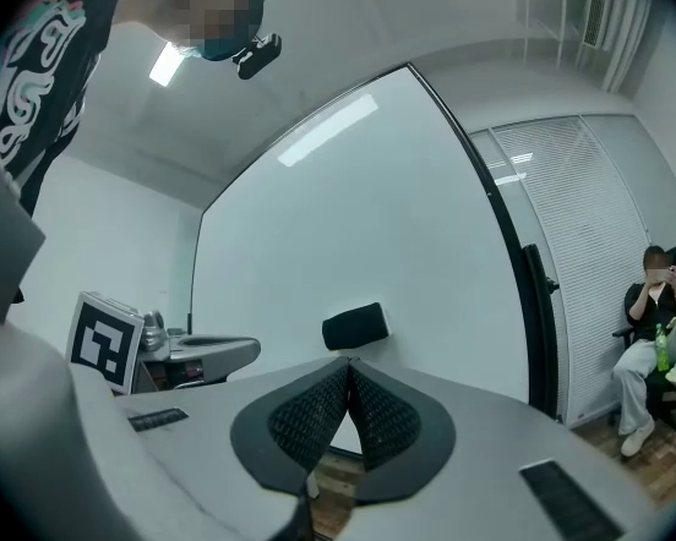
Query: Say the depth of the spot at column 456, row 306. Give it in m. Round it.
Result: about 0.22 metres
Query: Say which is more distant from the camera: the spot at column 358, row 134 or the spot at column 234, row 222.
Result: the spot at column 234, row 222
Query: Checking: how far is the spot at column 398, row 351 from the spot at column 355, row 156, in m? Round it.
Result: about 0.38 metres
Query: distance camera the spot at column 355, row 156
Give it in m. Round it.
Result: about 0.35 metres
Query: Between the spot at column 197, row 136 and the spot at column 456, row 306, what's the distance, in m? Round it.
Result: about 3.05 metres
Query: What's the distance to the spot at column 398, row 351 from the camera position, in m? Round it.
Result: about 0.25 metres
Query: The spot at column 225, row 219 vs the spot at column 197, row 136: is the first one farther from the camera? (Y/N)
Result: N
